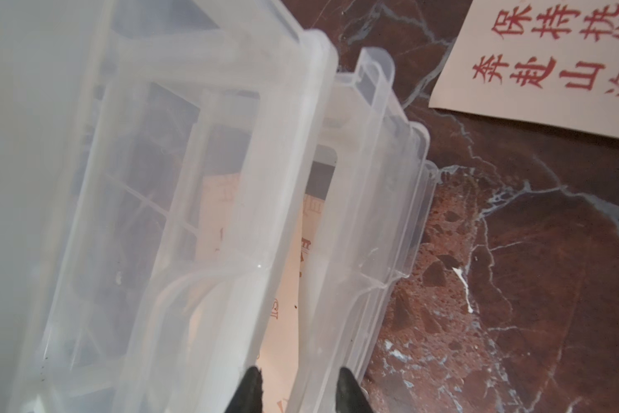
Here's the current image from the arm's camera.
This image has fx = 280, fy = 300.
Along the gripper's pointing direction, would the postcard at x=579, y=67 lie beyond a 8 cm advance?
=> yep
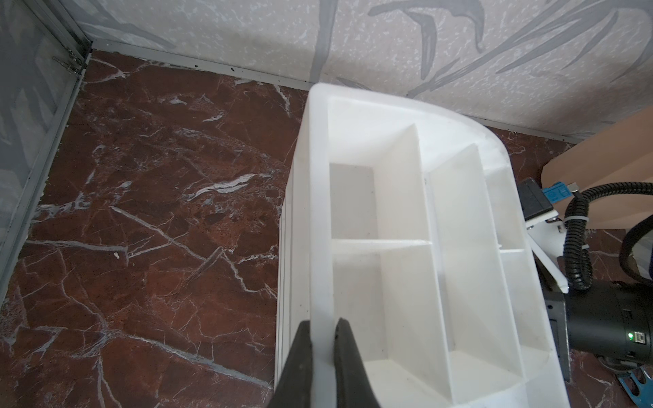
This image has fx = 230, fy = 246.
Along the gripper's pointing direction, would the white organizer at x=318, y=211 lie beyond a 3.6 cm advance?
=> nope
